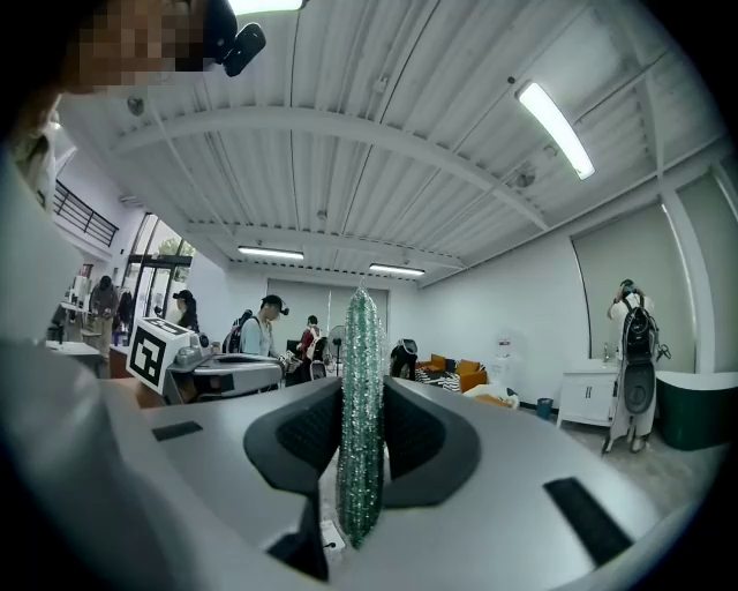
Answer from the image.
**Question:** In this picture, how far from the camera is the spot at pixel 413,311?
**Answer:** Measured from the camera, the spot at pixel 413,311 is 17 ft away.

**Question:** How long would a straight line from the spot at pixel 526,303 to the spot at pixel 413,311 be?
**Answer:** The direct distance between the spot at pixel 526,303 and the spot at pixel 413,311 works out to 10 ft.

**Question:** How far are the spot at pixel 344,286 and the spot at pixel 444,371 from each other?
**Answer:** A straight line from the spot at pixel 344,286 to the spot at pixel 444,371 would be 11 ft long.

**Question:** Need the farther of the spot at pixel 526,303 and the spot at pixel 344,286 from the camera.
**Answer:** Of the spot at pixel 526,303 and the spot at pixel 344,286, the more remote from the camera is the spot at pixel 344,286.

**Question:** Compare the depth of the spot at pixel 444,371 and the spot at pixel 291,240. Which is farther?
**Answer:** Looking at the spot at pixel 444,371 and the spot at pixel 291,240, the one further back is the spot at pixel 444,371.

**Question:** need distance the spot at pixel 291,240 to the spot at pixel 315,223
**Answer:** Straight-line distance, the spot at pixel 291,240 to the spot at pixel 315,223: 2 ft.

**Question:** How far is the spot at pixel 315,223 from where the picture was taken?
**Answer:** The depth at the spot at pixel 315,223 is 8 ft.

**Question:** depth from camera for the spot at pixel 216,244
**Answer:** From the lens, the spot at pixel 216,244 is about 10 ft away.

